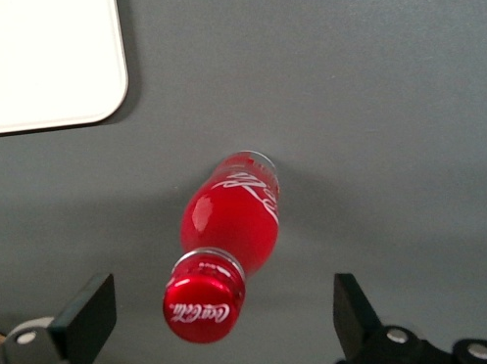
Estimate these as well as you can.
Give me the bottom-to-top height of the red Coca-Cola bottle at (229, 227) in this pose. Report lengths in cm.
I'd say 17.5 cm.
